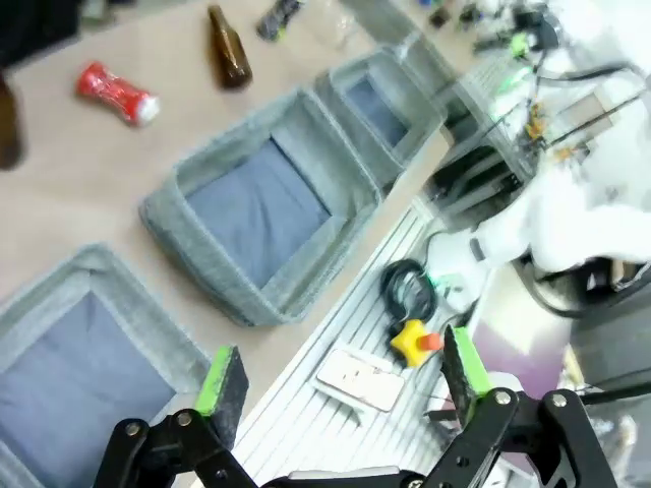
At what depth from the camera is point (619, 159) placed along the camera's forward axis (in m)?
2.489

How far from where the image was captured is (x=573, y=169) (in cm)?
229.5

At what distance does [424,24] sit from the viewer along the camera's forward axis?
5.242ft

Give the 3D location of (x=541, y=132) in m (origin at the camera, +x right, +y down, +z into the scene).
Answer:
(1.373, -0.746, 1.997)

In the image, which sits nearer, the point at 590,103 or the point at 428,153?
the point at 428,153

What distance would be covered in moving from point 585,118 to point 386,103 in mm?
1976

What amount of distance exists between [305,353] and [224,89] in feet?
1.589

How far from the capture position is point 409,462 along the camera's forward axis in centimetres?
70.7

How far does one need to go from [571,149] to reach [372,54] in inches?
82.37

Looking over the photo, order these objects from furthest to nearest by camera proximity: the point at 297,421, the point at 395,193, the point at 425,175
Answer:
the point at 425,175, the point at 395,193, the point at 297,421

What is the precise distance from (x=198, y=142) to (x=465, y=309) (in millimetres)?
770

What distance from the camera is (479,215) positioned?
8.663ft

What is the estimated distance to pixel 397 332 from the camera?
0.770 meters

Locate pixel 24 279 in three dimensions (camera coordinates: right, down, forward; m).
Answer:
(-0.339, 0.033, 0.316)

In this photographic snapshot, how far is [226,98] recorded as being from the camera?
0.555 metres

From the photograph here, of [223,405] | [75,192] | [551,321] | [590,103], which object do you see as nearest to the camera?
[223,405]

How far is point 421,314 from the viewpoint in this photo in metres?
0.834

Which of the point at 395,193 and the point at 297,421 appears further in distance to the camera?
the point at 395,193

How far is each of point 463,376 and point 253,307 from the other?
1.050 ft

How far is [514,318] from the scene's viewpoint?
3.163 feet

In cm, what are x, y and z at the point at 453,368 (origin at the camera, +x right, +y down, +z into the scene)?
(4.5, 4.3, 12.2)

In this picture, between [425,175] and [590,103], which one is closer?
[425,175]
